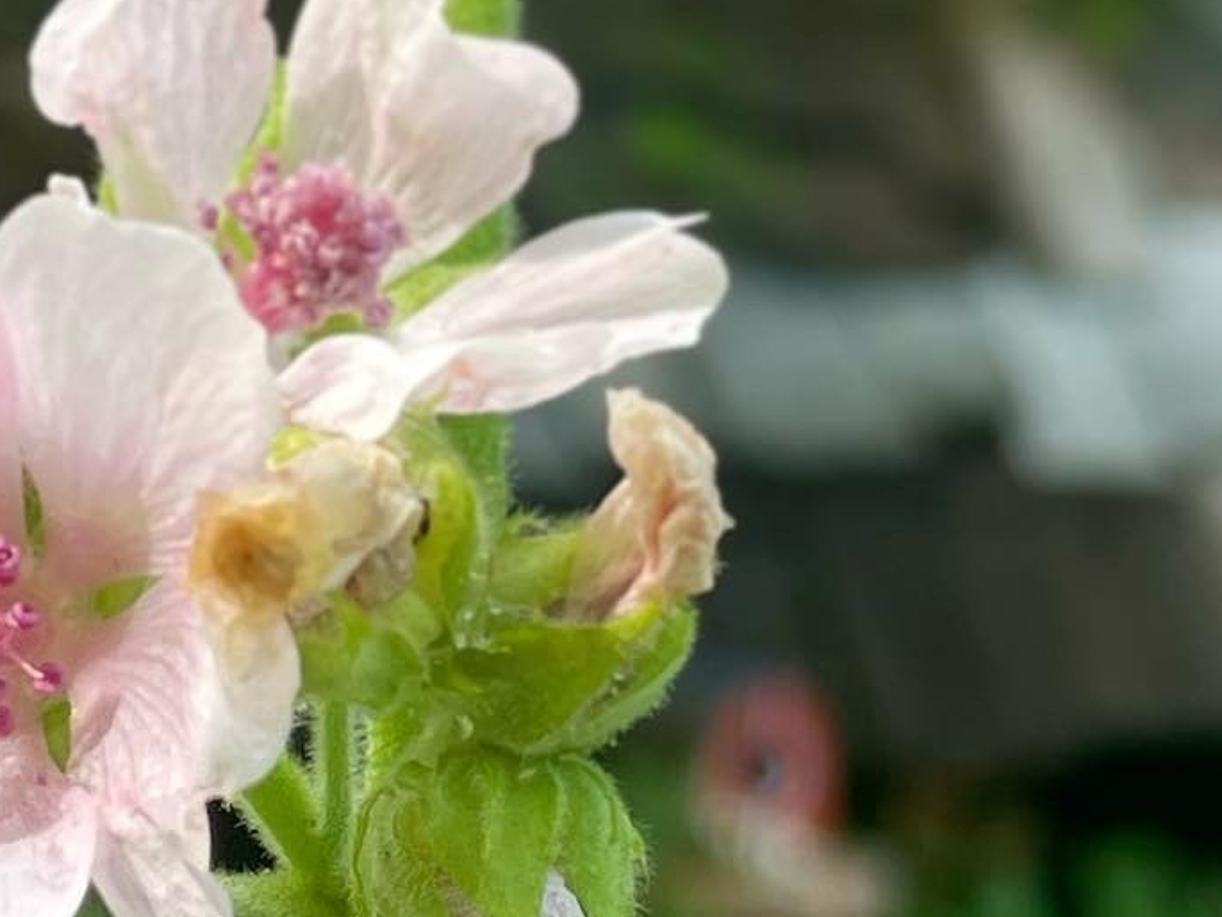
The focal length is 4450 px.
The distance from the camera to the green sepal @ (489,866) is 22.6 cm.
